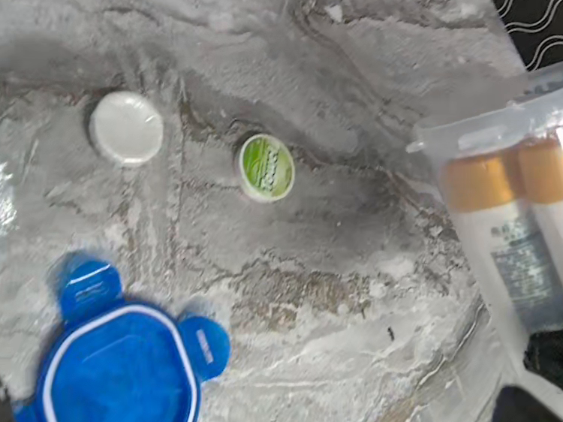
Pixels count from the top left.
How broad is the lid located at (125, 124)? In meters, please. approximately 0.044 metres
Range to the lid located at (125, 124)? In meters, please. approximately 0.307 metres
